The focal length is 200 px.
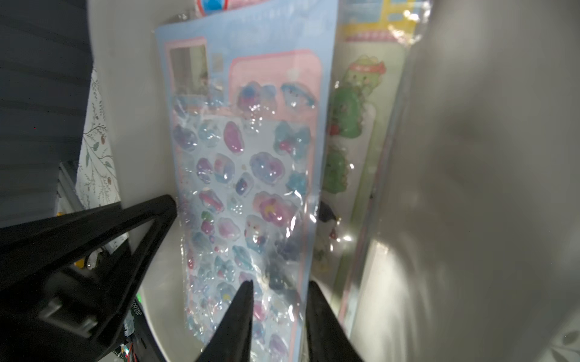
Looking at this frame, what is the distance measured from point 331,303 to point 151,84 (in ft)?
0.398

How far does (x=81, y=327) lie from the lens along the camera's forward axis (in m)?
0.096

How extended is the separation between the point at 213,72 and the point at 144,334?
34.5 cm

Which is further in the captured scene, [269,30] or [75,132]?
[75,132]

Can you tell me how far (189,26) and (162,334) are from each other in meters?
0.187

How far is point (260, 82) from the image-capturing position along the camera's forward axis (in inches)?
3.24

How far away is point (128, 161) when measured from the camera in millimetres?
113

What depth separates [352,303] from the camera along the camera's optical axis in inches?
4.92

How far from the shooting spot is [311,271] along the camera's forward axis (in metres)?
0.111

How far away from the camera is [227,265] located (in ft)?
0.410

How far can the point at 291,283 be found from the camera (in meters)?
0.106

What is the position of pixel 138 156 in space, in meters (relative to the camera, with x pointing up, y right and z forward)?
(0.011, -0.080, 0.115)

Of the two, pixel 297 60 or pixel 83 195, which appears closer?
pixel 297 60

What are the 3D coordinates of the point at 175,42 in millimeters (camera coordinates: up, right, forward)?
(57, -47, 91)

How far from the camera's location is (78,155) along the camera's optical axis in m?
0.407

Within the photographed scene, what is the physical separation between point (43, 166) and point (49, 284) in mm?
458

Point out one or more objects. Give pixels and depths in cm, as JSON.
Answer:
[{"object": "pale-blue sheet", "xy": [250, 157], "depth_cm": 9.8}]
